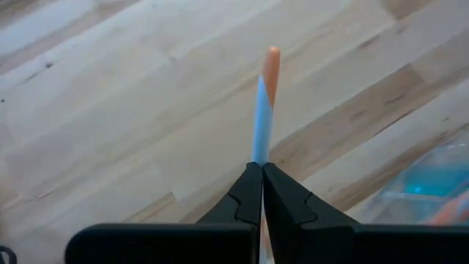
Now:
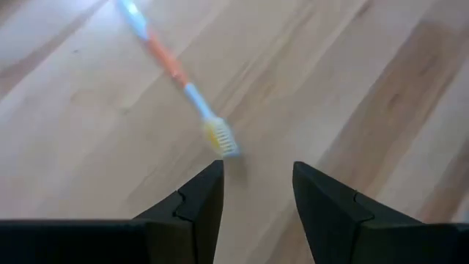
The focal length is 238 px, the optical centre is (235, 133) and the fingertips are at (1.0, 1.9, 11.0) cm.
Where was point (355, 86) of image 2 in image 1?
[335, 96]
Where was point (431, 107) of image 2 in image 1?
[384, 127]
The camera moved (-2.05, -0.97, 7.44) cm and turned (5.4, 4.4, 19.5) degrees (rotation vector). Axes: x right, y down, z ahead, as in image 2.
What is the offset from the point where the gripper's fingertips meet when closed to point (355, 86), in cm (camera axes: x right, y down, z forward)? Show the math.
In image 1: (335, 96)
Lens distortion: small
With the camera's turn undone = (335, 96) rotated by (-5.4, -4.4, -19.5) degrees = (300, 92)
Parallax in x = 300 − 355 = -55 px
Pixels from centre = 300 − 235 = 65 px
Depth = (focal length × move right − pixels from centre × move ahead) ÷ parallax = (238 × (-2.05) − 65 × 7.44) ÷ (-55) = (-487.9 − 483.6) ÷ (-55) = -971.5 ÷ (-55) = 17.7 cm
Right of the camera = (x − centre x) × depth ÷ focal length = (355 − 235) × 17.7 ÷ 238 = 8.9 cm
Down from the camera = (y − centre y) × depth ÷ focal length = (86 − 133) × 17.7 ÷ 238 = -3.5 cm
Offset = (right, down, depth) − fingertips = (8.9, -3.5, 17.7) − (1.0, 1.9, 11.0) = (7.9, -5.4, 6.7) cm
Between the fingers? no
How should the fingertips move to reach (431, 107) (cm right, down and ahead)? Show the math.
In image 1: (384, 127)
Lens distortion: small
With the camera's turn undone = (384, 127) rotated by (-5.4, -4.4, -19.5) degrees = (353, 105)
Parallax in x = 353 − 431 = -78 px
Pixels from centre = 353 − 235 = 118 px
Depth = (focal length × move right − pixels from centre × move ahead) ÷ parallax = (238 × (-2.05) − 118 × 7.44) ÷ (-78) = (-487.9 − 877.92) ÷ (-78) = -1365.82 ÷ (-78) = 17.5 cm
Right of the camera ≈ 14.6 cm
Down from the camera ≈ -2.0 cm
Offset = (right, down, depth) − fingertips = (14.6, -2.0, 17.5) − (1.0, 1.9, 11.0) = (13.6, -3.9, 6.5) cm
Between the fingers? no
